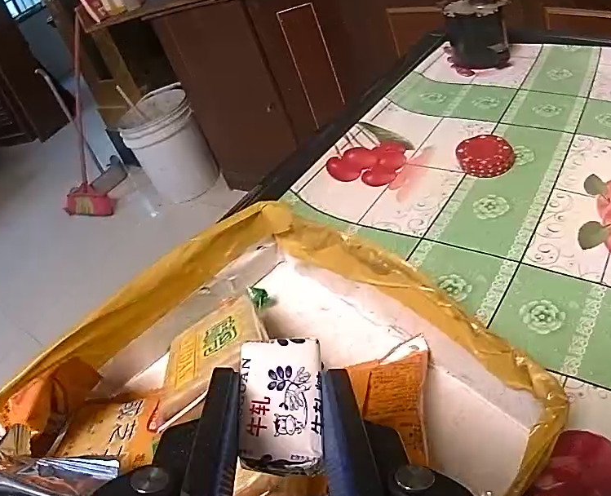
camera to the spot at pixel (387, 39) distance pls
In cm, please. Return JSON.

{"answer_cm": 123.7}

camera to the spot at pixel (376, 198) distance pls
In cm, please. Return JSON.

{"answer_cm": 32.5}

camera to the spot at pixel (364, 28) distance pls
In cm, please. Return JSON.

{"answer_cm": 125.1}

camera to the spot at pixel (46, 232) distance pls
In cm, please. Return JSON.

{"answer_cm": 211.0}

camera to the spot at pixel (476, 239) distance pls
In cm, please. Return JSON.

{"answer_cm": 27.2}

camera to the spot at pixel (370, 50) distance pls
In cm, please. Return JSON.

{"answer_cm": 129.5}

